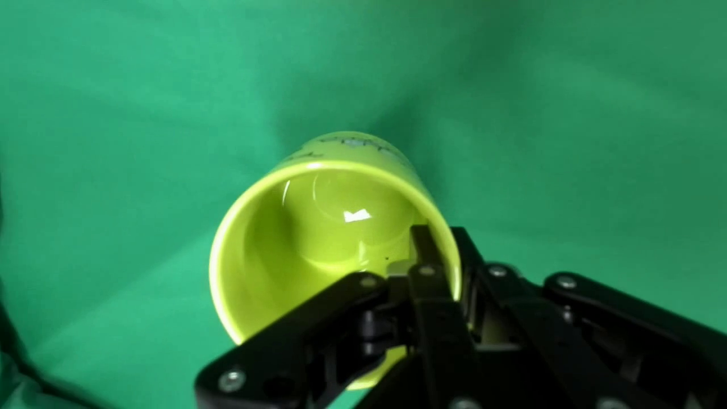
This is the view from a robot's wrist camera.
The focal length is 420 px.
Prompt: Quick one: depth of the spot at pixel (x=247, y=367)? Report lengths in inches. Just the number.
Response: 3.4

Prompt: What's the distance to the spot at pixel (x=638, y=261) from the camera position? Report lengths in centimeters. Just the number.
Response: 29.1

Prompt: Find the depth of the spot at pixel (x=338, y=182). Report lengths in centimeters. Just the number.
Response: 22.3

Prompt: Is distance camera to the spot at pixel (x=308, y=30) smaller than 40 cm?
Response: Yes.

